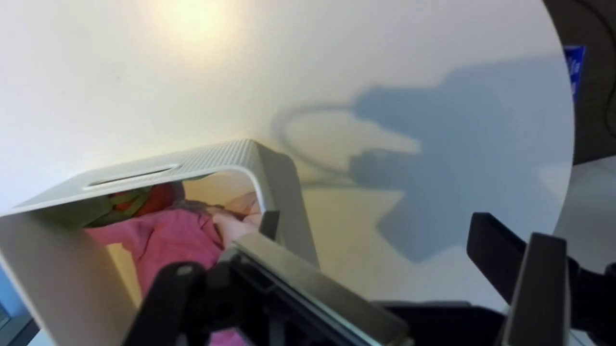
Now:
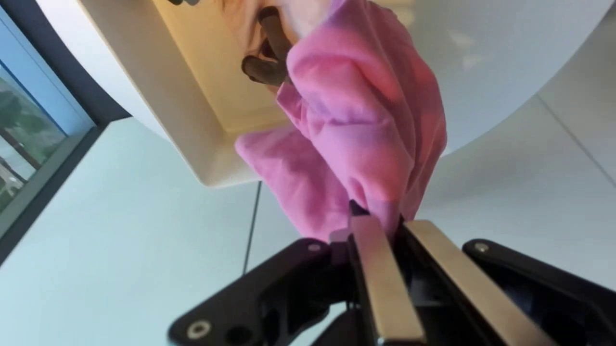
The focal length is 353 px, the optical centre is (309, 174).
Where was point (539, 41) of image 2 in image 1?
hidden
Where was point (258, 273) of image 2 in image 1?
on the gripper
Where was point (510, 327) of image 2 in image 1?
on the gripper
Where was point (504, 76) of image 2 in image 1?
[478, 290]
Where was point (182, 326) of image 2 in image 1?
on the gripper
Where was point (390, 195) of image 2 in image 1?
moved
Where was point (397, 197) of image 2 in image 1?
moved
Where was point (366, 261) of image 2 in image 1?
on the gripper
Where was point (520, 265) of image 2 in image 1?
on the gripper
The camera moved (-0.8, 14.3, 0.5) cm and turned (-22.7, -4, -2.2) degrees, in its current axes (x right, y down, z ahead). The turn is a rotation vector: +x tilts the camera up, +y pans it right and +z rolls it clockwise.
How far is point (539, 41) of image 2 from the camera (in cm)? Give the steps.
Same point in image 1: hidden, so can't triangulate
Depth by eye ≈ 60.1 cm
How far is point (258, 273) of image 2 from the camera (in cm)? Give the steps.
Same point in image 1: it moves with the camera, so can't triangulate
Depth by eye ≈ 10.2 cm
